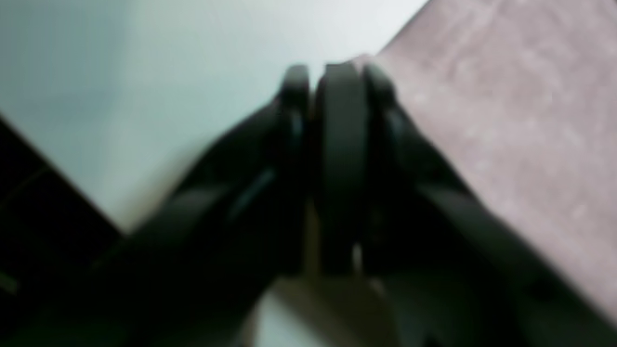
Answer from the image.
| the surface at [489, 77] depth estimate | 0.165 m |
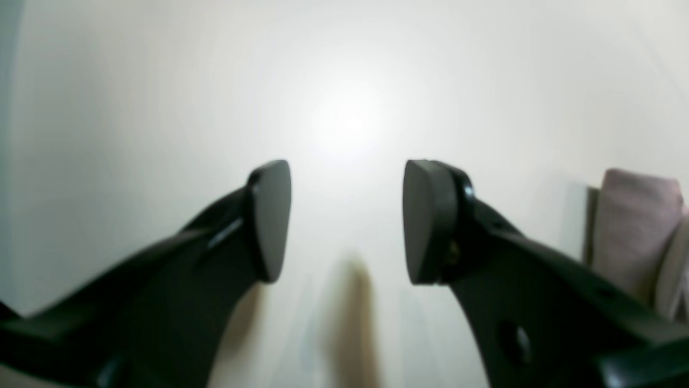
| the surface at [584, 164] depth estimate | 0.201 m |
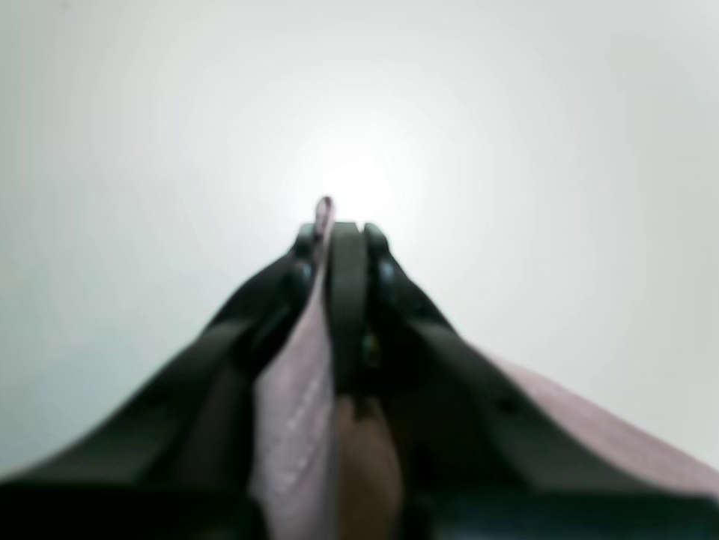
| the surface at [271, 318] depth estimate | 0.085 m |
